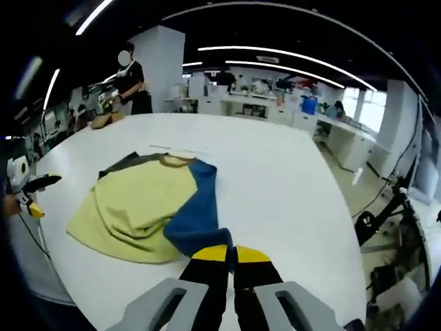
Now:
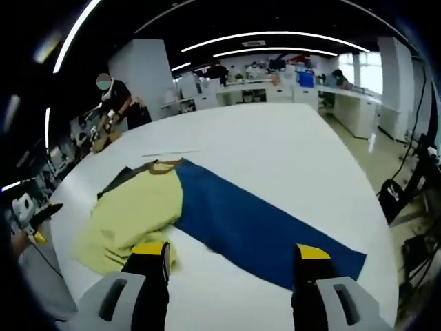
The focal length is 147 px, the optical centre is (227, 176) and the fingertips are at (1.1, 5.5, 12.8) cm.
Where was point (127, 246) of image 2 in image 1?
[140, 228]
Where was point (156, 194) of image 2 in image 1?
[169, 185]
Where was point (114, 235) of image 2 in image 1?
[127, 216]
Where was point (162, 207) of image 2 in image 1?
[175, 198]
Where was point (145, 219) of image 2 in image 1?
[159, 206]
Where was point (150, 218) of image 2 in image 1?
[164, 207]
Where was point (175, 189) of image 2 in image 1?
[188, 185]
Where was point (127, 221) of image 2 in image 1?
[139, 204]
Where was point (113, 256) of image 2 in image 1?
[123, 237]
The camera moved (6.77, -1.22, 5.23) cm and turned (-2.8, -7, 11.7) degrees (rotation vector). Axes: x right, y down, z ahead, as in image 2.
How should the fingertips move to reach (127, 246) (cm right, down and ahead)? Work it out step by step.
In image 1: (140, 228)
Lens distortion: too large to triangulate
Depth ~ 18.5 cm
Right of the camera ~ -17.0 cm
Down from the camera ~ 11.9 cm
Offset = (right, down, depth) - fingertips = (-17.0, 11.9, 18.5) - (1.1, 5.5, 12.8) = (-18.1, 6.4, 5.7) cm
Between the fingers? no
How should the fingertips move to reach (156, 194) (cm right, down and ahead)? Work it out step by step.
In image 1: (169, 185)
Lens distortion: too large to triangulate
Depth ~ 30.2 cm
Right of the camera ~ -16.1 cm
Down from the camera ~ 4.0 cm
Offset = (right, down, depth) - fingertips = (-16.1, 4.0, 30.2) - (1.1, 5.5, 12.8) = (-17.2, -1.5, 17.4) cm
Between the fingers? no
